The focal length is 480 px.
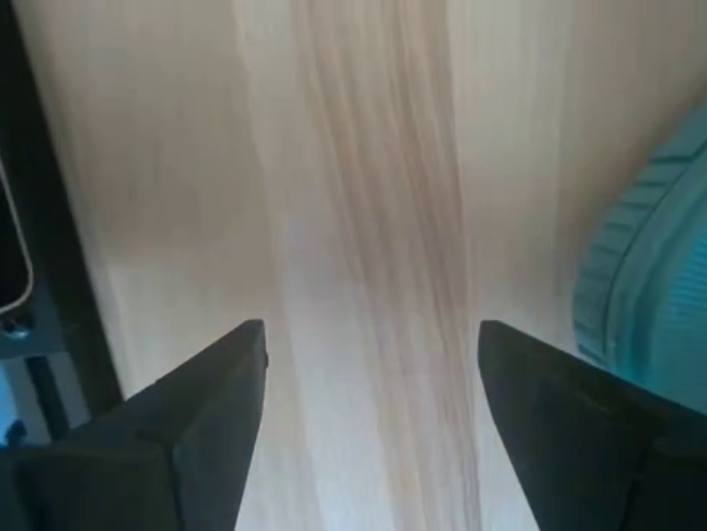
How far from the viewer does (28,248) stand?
0.12 m

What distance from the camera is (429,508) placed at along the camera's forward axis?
148mm

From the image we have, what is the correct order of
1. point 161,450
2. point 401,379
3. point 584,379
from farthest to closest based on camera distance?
point 401,379
point 584,379
point 161,450

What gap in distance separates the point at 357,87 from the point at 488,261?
0.181 feet

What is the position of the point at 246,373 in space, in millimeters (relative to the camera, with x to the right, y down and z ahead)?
(-18, 19, 82)

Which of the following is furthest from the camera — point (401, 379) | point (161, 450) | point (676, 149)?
point (401, 379)

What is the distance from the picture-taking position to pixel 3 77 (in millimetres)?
111

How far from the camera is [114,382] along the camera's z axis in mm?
136

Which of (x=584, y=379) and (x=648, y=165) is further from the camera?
(x=648, y=165)

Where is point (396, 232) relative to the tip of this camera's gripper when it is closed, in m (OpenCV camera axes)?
(0.004, -0.026, 0.015)

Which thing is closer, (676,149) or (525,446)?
(525,446)

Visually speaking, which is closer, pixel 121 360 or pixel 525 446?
pixel 525 446

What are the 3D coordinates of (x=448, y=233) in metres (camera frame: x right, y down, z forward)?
(0.024, -0.008, 0.124)

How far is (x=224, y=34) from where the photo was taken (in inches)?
4.37

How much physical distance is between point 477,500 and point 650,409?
9.6cm

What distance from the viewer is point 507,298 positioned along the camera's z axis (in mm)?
129

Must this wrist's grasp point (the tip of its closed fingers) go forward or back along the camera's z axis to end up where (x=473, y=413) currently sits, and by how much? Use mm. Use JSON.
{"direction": "forward", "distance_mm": 30}

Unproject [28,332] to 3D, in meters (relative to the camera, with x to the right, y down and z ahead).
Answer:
(-0.087, 0.018, 0.126)

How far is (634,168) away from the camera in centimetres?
12.1

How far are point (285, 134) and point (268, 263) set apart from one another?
0.03 metres

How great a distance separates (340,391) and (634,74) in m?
0.11

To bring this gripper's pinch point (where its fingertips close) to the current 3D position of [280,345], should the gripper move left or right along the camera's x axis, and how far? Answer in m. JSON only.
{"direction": "left", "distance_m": 0.028}

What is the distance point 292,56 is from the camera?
11.2 cm

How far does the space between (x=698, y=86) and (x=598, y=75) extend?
0.02m

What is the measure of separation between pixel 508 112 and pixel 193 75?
7.6cm

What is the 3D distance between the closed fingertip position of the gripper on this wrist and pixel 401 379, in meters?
0.03

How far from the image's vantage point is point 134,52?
11.2 cm
